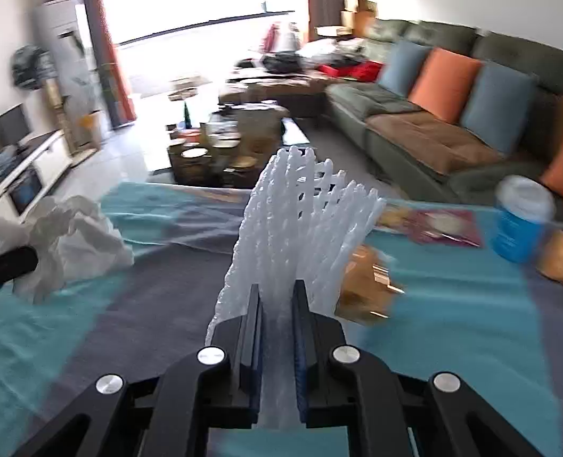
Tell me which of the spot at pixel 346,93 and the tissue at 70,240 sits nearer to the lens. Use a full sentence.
From the camera's viewpoint, the closer of the spot at pixel 346,93 and the tissue at 70,240 is the tissue at 70,240.
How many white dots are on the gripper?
Four
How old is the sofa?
I can't tell the sofa's age from a photo.
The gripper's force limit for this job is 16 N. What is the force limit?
The gripper's force limit is 16 N.
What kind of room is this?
It looks like a living room with a long sofa.
